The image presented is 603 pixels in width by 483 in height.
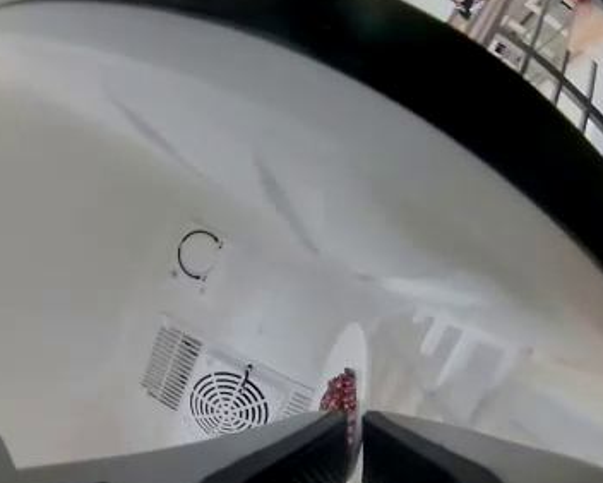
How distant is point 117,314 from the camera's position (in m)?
0.232

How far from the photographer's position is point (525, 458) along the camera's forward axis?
3.9cm

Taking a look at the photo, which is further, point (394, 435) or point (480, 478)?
point (394, 435)

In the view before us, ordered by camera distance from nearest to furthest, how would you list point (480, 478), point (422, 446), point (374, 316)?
point (480, 478) < point (422, 446) < point (374, 316)

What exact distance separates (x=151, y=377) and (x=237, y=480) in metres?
0.248

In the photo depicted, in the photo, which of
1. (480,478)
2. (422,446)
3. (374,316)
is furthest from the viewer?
(374,316)

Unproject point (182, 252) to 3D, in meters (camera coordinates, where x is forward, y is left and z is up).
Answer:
(0.242, 0.112, -0.008)

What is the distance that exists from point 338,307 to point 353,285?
0.081 ft

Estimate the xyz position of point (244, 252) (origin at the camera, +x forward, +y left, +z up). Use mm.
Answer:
(236, 52, -9)

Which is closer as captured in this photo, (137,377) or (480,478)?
(480,478)

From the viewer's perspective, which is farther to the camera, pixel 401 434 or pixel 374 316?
pixel 374 316

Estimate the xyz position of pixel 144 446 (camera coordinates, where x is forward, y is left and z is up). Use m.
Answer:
(0.232, 0.196, -0.225)

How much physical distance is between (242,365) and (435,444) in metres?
0.202

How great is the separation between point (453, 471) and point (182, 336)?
24.9 centimetres

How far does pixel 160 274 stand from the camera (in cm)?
24.2

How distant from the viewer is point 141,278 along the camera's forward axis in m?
0.237

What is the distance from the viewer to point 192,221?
0.241 meters

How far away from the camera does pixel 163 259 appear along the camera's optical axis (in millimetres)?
241

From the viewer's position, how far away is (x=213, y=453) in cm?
6.1

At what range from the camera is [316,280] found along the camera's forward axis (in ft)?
0.743

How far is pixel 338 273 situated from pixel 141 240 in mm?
182

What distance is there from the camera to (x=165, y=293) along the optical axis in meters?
0.241

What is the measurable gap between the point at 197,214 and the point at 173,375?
160 mm
